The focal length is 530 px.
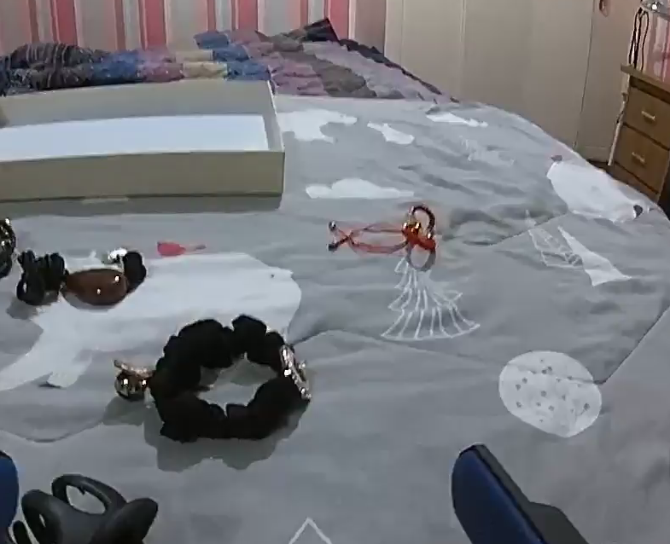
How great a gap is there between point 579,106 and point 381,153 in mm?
2762

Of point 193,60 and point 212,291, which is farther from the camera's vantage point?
point 193,60

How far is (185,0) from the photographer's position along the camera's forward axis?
2619 millimetres

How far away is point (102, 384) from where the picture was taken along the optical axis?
204 mm

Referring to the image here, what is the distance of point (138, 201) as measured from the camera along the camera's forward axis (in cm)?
35.6

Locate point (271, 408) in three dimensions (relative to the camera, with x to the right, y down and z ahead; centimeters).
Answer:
(-2.3, 5.1, 19.2)

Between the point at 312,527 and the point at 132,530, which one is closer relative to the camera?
the point at 132,530

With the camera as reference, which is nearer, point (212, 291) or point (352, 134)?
point (212, 291)

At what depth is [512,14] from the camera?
2.39 meters

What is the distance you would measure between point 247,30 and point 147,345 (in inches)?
116.21

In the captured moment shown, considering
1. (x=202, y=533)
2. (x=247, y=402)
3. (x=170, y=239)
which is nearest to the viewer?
(x=202, y=533)

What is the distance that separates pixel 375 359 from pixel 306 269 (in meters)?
0.08

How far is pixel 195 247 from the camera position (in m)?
0.31

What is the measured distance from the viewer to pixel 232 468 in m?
0.18

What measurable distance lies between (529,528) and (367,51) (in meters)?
2.55

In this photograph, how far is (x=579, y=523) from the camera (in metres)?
0.17

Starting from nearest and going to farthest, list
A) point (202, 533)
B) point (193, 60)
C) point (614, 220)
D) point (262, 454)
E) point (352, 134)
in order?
point (202, 533) → point (262, 454) → point (614, 220) → point (352, 134) → point (193, 60)

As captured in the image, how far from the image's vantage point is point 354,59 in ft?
7.04

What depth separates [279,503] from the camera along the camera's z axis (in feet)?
0.55

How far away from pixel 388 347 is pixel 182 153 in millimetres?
205

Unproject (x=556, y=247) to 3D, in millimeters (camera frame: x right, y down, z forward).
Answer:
(160, -18, 355)

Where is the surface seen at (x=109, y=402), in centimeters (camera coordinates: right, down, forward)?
(-9.1, 5.4, 19.6)

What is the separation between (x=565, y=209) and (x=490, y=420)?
0.27 metres
